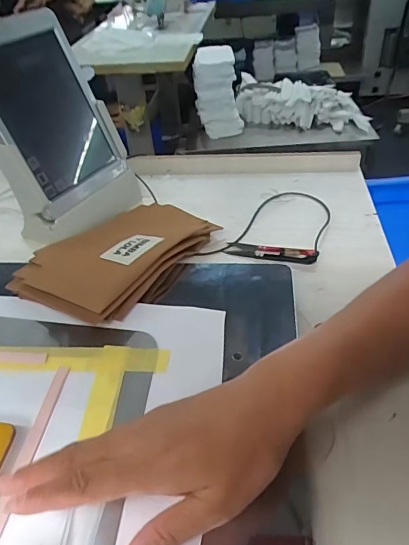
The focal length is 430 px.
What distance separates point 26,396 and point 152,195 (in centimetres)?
33.9

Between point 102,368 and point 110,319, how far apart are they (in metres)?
0.055

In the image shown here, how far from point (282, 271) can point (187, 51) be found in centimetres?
155.7

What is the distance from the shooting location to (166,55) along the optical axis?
1.721m

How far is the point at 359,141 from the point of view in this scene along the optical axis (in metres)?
1.546

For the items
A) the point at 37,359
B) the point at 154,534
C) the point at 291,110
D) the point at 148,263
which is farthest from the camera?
the point at 291,110

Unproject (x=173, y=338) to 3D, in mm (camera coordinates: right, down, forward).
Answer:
(-27, 59, 379)

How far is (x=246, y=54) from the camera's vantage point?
102.71 inches

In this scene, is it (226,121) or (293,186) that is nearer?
(293,186)

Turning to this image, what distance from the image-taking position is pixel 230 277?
0.438m

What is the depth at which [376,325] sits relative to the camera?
0.297 metres

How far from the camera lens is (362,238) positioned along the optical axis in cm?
51.2

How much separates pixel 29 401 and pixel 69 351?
0.175ft

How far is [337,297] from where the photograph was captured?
1.423 ft

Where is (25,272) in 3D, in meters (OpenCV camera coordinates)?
(-0.188, 0.000, 0.448)

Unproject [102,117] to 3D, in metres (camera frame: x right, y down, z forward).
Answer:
(-0.135, -0.206, 0.564)

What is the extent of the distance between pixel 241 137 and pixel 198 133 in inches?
9.00

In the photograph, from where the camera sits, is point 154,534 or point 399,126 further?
point 399,126

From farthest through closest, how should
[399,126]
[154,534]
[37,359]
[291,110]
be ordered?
1. [399,126]
2. [291,110]
3. [37,359]
4. [154,534]

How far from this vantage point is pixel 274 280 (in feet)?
1.412

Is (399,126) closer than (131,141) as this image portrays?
No

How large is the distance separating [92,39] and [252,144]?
846 mm

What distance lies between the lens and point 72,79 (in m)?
0.539
